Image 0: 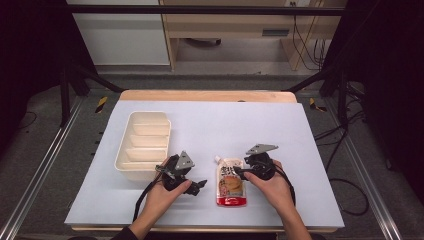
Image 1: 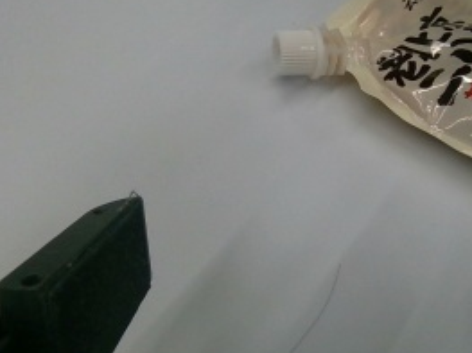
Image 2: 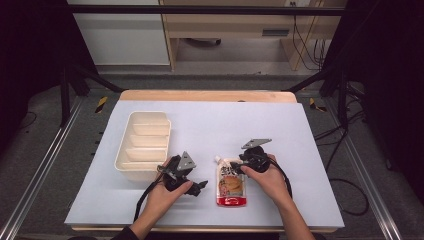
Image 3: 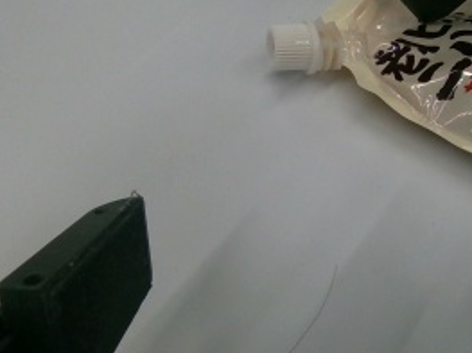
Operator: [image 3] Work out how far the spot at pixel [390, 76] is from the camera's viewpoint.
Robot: 14.3 cm
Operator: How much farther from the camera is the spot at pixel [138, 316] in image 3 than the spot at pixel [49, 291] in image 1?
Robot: 5.7 cm
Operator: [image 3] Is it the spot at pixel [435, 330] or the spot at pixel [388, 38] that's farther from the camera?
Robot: the spot at pixel [388, 38]
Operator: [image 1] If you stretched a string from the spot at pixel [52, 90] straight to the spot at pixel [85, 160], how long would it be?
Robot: 4.3 cm
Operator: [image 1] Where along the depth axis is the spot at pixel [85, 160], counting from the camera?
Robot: 15.6 cm
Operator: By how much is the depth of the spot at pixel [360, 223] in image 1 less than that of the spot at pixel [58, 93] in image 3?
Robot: 4.4 cm
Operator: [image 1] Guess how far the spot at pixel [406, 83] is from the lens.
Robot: 14.4 cm
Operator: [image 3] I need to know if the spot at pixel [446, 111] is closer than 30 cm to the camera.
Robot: yes
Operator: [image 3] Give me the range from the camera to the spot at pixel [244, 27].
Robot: 18.1 cm
